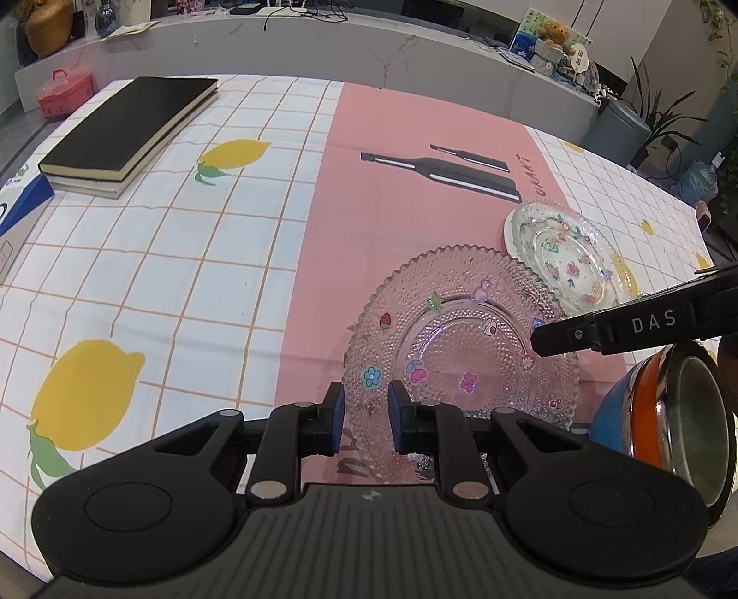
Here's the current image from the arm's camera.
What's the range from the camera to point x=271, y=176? It's about 0.288 meters away.
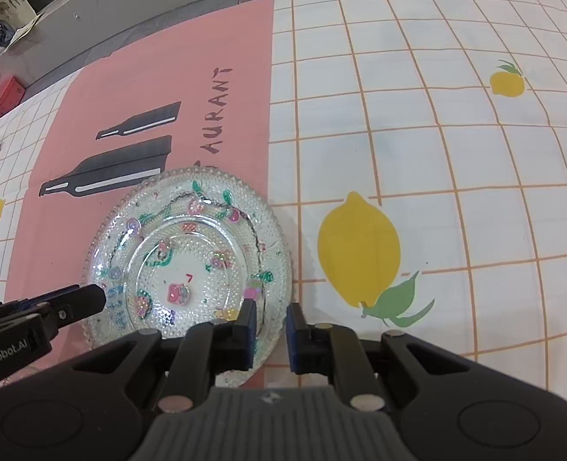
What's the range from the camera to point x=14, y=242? It's about 0.275 meters away.
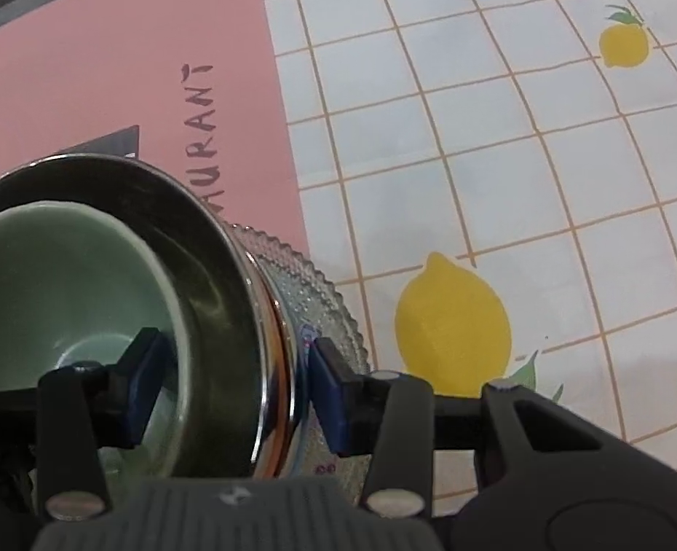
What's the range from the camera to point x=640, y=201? It's about 0.232 meters away.
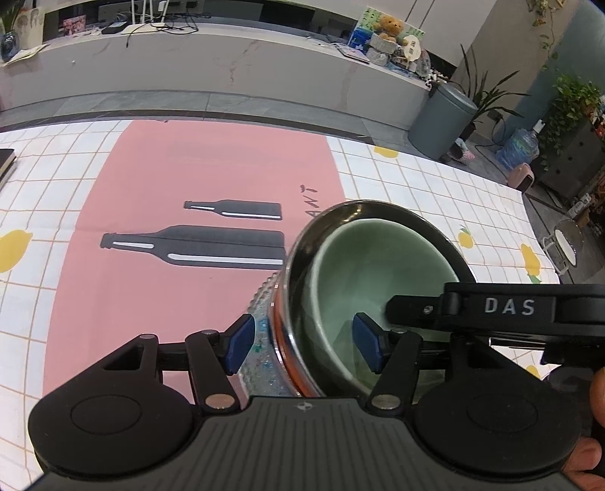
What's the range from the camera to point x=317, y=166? It's about 0.361 meters away.
